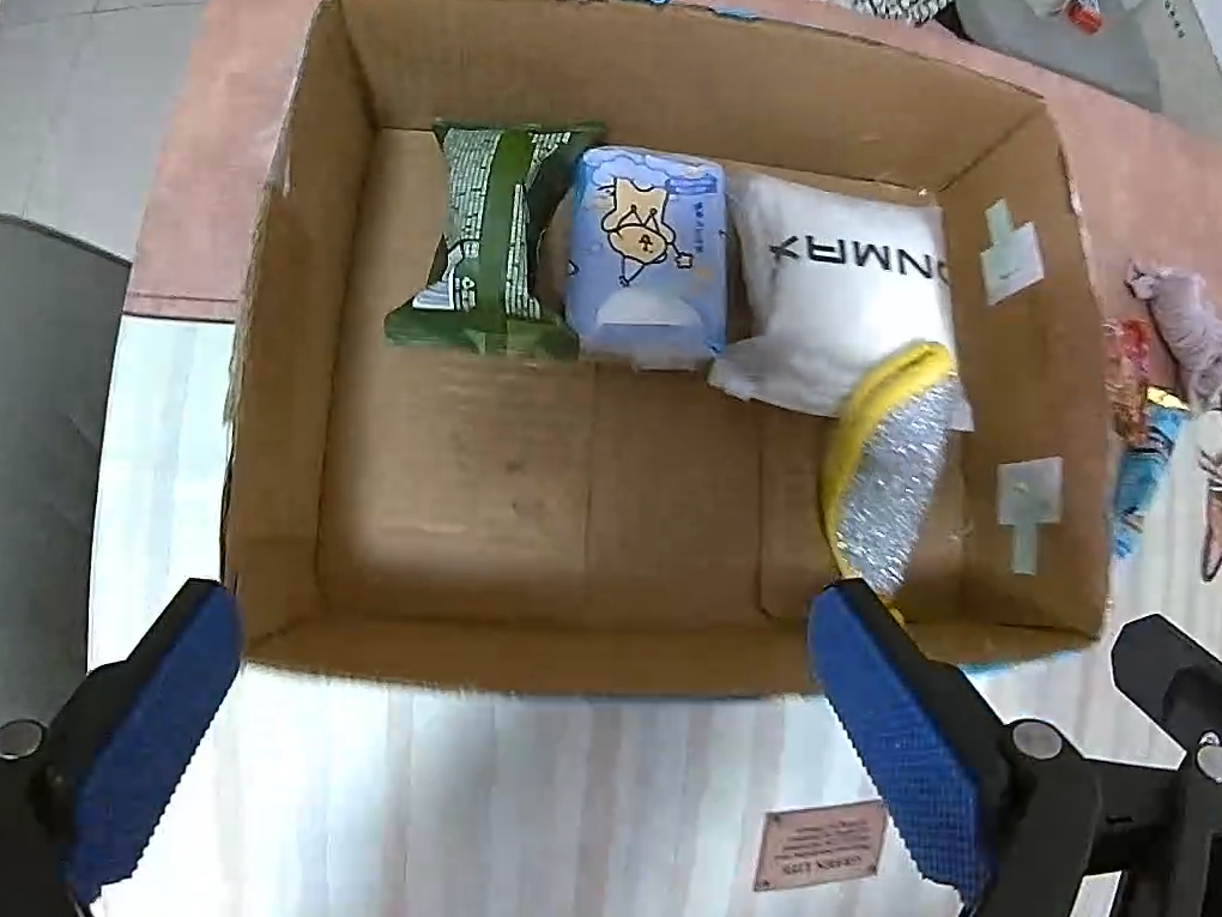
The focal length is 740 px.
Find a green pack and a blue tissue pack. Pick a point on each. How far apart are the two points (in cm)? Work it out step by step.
Green pack: pixel (500, 237), depth ≈ 29.0 cm
Blue tissue pack: pixel (649, 267), depth ≈ 31.6 cm
Difference in the image plane ≈ 6.5 cm
Depth difference = 31.6 - 29.0 = 2.6 cm
Straight-line distance = √(difference in the image plane² + depth difference²) = √(6.5² + 2.6²) = 7.0 cm
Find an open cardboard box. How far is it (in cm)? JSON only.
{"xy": [278, 327], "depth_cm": 25.3}
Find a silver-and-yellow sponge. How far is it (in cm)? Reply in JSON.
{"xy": [889, 477], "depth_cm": 27.3}
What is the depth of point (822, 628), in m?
0.11
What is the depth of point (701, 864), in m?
0.30
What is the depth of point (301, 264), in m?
0.27
